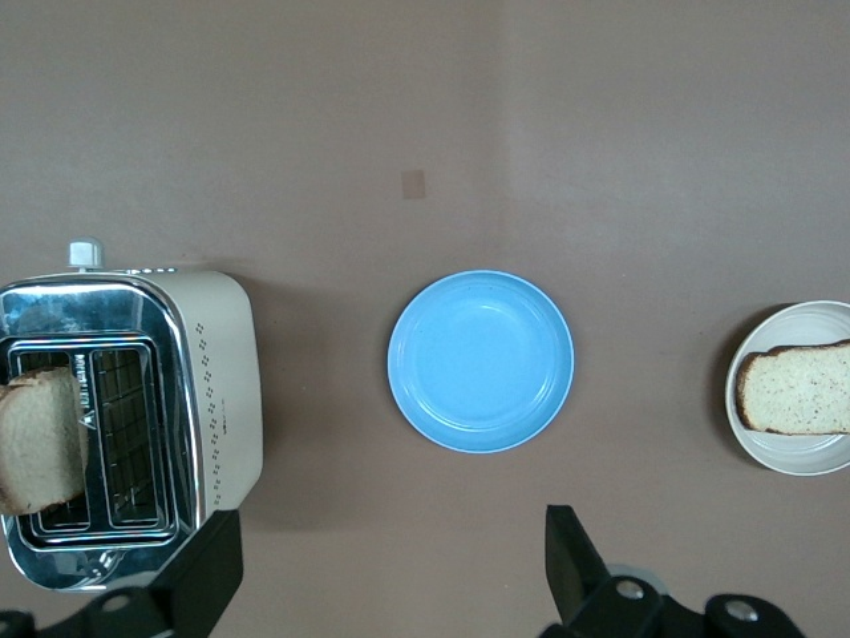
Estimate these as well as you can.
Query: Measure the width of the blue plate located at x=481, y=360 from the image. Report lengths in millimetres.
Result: My estimate is 199 millimetres.
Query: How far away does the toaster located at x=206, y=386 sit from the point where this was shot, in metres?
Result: Approximately 0.407 metres.
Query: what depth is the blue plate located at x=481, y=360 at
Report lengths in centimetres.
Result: 56.0 centimetres.
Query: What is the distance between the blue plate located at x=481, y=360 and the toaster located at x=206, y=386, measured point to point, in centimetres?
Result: I'd say 27.9 centimetres.
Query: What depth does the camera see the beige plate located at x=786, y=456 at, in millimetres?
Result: About 578 millimetres.
